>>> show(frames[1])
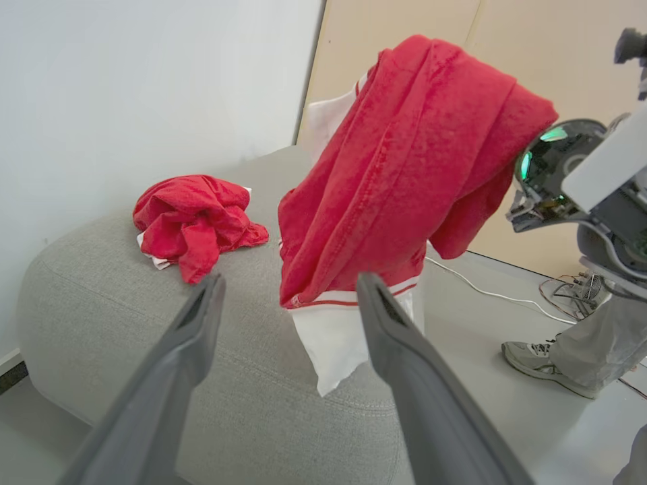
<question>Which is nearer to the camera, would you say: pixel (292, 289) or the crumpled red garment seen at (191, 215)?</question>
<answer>pixel (292, 289)</answer>
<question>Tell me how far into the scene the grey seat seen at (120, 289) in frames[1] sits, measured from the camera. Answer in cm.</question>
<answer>37.7</answer>
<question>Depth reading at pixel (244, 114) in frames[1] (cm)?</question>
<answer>106.3</answer>
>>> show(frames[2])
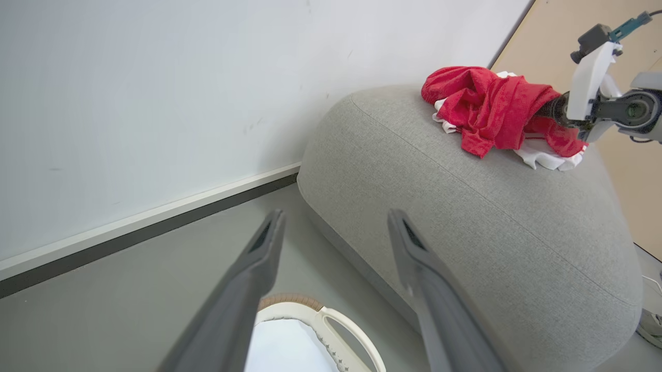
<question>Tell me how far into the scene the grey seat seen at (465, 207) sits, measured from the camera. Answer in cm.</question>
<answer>34.5</answer>
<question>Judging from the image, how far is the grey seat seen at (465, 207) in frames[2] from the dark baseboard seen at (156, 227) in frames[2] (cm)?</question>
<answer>53.9</answer>
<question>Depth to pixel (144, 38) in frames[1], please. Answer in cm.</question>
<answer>59.7</answer>
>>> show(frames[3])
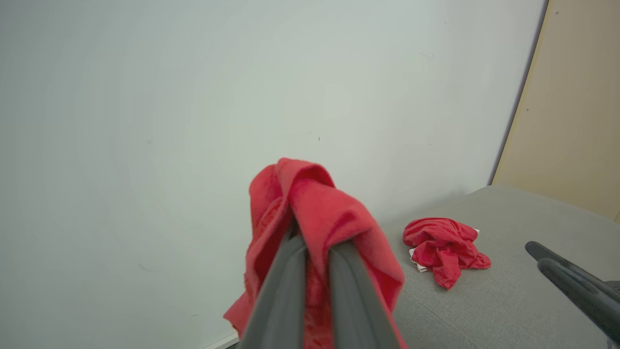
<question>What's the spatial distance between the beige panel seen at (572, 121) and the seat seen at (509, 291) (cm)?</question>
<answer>117.5</answer>
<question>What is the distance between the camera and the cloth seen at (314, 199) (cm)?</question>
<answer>8.9</answer>
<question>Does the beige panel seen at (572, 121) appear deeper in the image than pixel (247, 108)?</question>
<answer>yes</answer>
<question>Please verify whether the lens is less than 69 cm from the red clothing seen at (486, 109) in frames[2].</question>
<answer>yes</answer>
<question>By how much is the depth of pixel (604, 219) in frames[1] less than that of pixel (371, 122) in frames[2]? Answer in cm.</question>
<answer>23.2</answer>
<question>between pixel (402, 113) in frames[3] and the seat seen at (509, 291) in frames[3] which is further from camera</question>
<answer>pixel (402, 113) in frames[3]</answer>
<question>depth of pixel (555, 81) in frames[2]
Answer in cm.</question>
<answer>111.7</answer>
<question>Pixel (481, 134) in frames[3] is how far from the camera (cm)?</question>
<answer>119.8</answer>
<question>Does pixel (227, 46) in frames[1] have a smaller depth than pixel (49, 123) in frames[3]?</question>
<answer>no</answer>
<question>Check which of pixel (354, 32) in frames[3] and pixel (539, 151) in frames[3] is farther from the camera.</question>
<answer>pixel (539, 151) in frames[3]</answer>
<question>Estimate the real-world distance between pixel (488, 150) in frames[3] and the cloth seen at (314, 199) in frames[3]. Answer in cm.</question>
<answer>160.9</answer>
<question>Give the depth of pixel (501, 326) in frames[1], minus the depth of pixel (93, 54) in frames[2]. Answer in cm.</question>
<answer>96.8</answer>
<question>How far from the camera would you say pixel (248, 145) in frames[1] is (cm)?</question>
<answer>116.3</answer>
